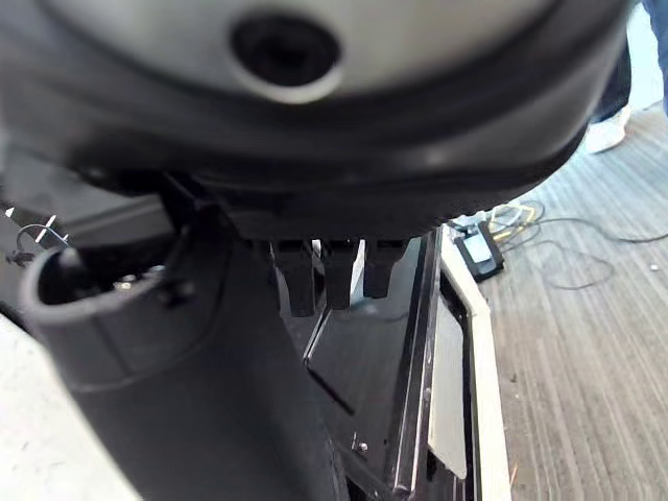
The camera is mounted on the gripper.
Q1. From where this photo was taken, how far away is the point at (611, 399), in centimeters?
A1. 65.0 centimeters.

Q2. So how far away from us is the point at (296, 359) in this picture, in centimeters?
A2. 8.0 centimeters.

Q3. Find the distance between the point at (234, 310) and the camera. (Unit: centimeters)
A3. 6.0 centimeters.

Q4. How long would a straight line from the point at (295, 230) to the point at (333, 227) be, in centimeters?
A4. 1.0 centimeters.

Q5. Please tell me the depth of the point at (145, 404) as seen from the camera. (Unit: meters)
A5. 0.053 meters.

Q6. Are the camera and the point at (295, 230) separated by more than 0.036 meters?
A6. Yes.

